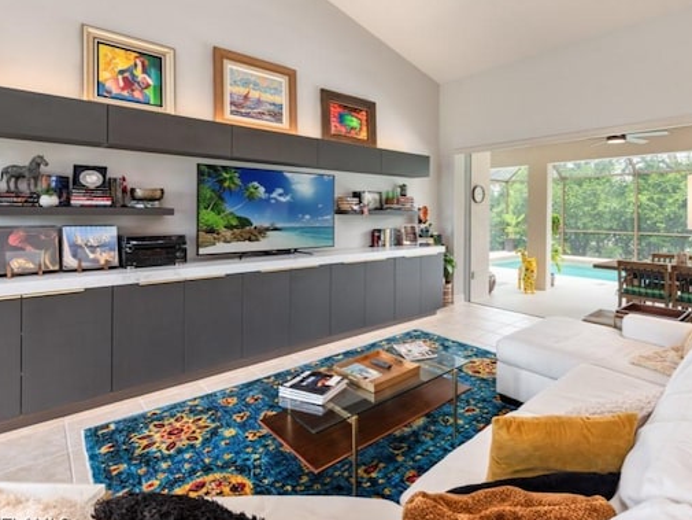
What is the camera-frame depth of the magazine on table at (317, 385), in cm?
196.7
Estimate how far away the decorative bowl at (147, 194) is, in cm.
298.0
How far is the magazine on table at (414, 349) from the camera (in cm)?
252.7
